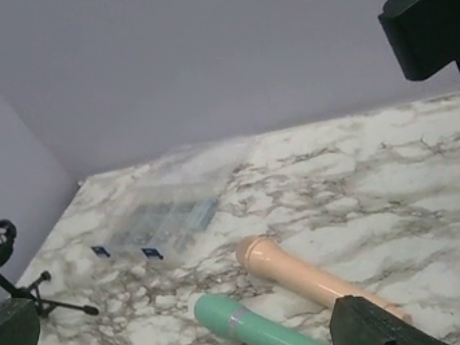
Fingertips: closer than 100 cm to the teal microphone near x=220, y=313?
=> Yes
